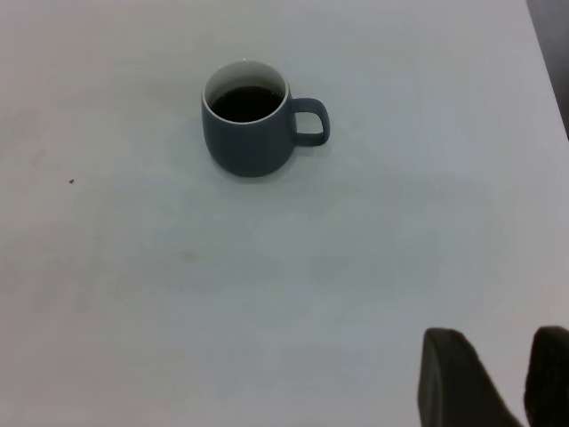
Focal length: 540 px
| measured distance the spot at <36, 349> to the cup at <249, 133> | 26.9 centimeters |
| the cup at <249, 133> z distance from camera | 49.6 centimeters |
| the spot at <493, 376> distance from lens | 46.8 centimeters |
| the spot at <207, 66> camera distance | 63.7 centimeters |
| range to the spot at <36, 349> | 48.0 centimeters |
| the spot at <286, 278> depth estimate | 51.0 centimeters |
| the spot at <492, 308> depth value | 49.8 centimeters |
